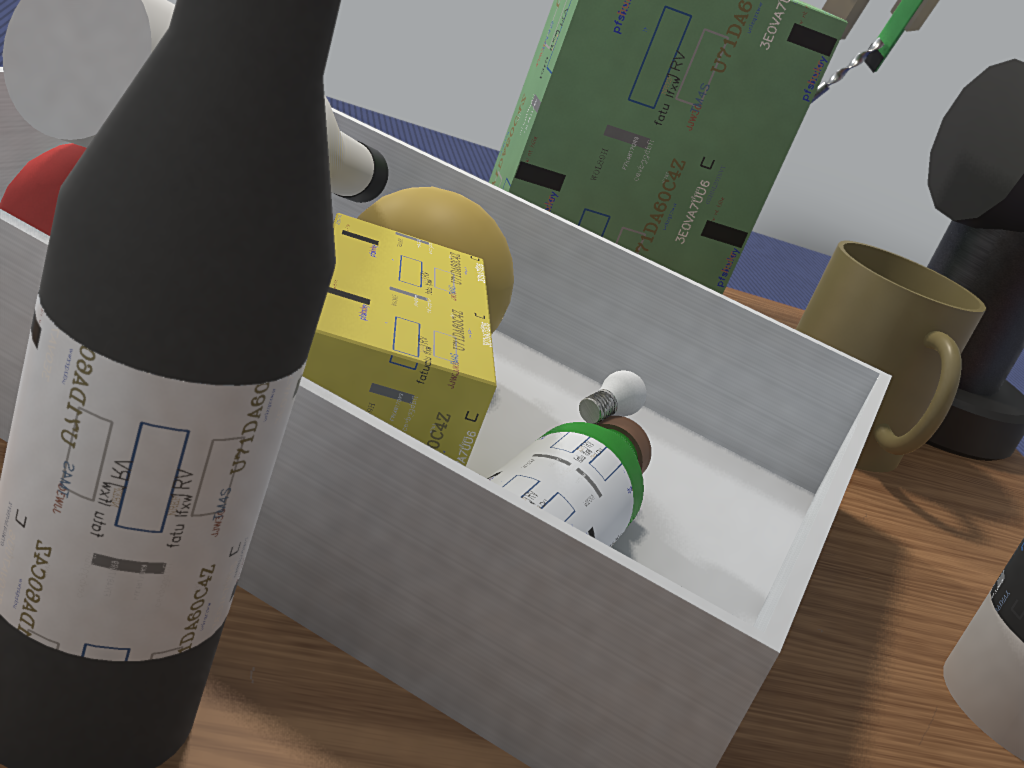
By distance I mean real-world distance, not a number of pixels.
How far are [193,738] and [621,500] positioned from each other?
17.9 cm

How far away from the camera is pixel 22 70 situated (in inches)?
15.68

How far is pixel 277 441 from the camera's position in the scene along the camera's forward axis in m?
0.27

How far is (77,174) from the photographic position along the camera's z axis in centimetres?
23.6

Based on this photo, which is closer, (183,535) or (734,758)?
(183,535)

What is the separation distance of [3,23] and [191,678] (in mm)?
4513

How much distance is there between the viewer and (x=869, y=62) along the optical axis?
39.85 inches

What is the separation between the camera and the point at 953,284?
678mm

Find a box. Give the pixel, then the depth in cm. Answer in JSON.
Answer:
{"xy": [665, 121], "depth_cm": 70.0}

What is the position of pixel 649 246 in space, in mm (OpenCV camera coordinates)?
(88, -88, 736)

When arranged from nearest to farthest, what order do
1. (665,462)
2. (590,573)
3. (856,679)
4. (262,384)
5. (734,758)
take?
(262,384) → (590,573) → (734,758) → (856,679) → (665,462)

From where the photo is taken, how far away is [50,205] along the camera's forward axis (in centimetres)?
43.5

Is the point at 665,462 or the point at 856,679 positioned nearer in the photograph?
the point at 856,679

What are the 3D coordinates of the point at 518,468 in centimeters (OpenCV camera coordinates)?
(0.2, 2.9, 40.2)

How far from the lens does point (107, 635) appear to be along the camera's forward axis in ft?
0.86

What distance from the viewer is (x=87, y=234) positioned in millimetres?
229

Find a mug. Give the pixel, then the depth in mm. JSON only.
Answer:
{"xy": [895, 340], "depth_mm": 624}

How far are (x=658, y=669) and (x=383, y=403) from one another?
0.13 m

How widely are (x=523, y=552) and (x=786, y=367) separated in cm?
29.6
